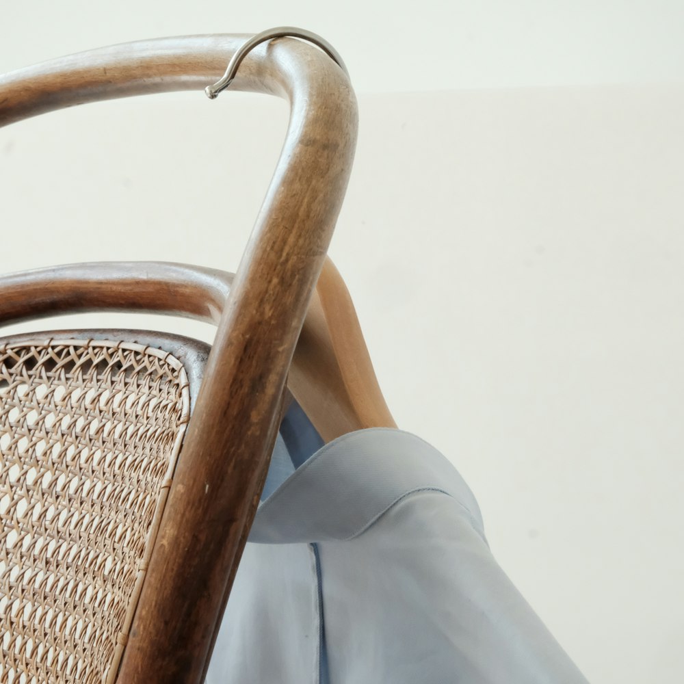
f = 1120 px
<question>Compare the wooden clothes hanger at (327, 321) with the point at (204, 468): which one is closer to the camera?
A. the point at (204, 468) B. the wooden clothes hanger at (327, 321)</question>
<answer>A</answer>
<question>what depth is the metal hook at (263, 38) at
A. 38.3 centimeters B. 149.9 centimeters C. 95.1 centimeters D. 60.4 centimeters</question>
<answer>A</answer>
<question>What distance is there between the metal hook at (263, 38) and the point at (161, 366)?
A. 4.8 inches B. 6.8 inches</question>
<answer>A</answer>
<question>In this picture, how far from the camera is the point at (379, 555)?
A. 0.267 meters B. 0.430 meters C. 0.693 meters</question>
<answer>B</answer>
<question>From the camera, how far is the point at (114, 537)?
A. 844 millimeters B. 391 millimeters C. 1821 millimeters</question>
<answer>B</answer>
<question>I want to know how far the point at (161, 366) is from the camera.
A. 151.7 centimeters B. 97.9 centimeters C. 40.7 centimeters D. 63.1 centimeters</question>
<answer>C</answer>
